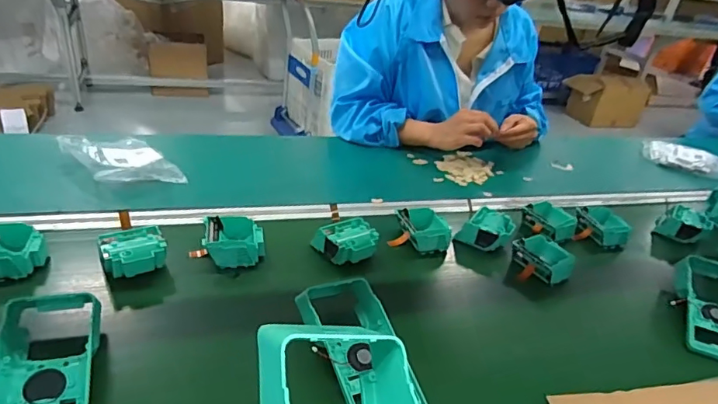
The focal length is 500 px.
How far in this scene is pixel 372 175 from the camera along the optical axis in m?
1.080

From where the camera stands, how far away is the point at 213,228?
69.0 centimetres

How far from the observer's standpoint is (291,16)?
8.914 ft

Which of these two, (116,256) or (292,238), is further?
(292,238)

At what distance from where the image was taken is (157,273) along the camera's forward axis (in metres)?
0.631

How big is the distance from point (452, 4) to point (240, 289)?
740 mm

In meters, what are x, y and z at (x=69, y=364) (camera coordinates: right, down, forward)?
(-0.287, 0.161, 0.475)

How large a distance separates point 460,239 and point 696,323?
13.33 inches

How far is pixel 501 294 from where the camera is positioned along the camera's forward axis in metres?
0.790

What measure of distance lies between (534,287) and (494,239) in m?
0.093

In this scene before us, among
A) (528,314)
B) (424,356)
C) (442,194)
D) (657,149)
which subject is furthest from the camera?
(657,149)

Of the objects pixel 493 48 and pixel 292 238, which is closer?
pixel 292 238

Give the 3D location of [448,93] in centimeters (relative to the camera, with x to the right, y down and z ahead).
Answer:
(19.3, -23.2, 110.8)

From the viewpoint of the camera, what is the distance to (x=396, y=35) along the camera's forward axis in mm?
1083

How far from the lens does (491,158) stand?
1.169 m

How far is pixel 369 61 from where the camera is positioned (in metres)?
1.092

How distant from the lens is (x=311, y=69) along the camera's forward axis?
2.509m

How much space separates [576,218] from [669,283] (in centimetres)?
17.7

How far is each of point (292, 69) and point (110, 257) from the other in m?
2.309

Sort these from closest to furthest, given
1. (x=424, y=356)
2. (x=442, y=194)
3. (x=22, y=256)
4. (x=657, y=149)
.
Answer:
1. (x=22, y=256)
2. (x=424, y=356)
3. (x=442, y=194)
4. (x=657, y=149)

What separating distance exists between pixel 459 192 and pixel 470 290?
0.229 m

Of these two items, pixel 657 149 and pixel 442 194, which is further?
pixel 657 149

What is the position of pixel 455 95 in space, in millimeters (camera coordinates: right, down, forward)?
(209, -229, 1112)
